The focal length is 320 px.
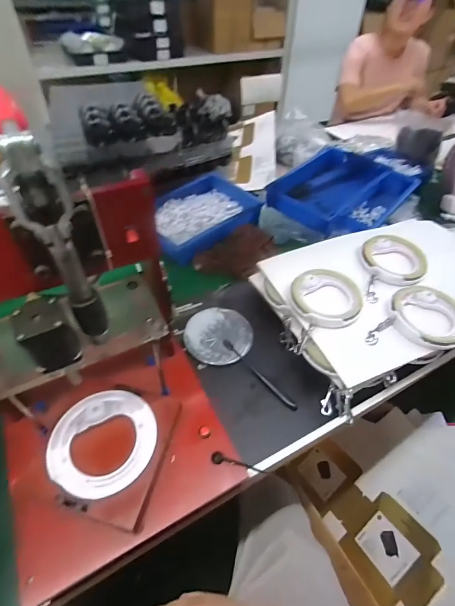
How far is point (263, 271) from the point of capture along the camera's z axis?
663 millimetres

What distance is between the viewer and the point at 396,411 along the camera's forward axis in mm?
1008

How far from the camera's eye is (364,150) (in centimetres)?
117.5

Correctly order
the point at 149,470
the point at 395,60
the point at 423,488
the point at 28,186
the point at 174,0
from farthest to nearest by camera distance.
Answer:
the point at 174,0, the point at 395,60, the point at 423,488, the point at 149,470, the point at 28,186

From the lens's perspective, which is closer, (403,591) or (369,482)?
(403,591)

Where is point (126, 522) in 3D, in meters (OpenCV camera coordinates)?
(-0.118, 0.258, 0.381)

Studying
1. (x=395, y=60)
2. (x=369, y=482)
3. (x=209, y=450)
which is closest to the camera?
(x=209, y=450)

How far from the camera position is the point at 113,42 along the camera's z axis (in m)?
2.11

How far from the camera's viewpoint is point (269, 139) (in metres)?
1.14

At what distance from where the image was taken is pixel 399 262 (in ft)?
2.23

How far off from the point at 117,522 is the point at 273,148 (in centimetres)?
111.6

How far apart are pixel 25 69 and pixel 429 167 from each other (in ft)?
7.22

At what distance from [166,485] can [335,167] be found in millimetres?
912

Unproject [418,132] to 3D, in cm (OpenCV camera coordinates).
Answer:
(61.5, -54.8, 103.9)

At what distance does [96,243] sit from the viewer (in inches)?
12.68

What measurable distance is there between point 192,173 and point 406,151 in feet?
2.37

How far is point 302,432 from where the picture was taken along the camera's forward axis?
0.55 meters

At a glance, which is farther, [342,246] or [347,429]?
[347,429]

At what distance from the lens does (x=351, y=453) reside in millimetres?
1020

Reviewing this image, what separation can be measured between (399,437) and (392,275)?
0.62m

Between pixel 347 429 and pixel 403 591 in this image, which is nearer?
pixel 403 591

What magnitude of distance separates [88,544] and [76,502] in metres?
0.05

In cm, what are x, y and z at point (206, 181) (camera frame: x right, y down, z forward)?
(-6.1, -36.4, 96.7)
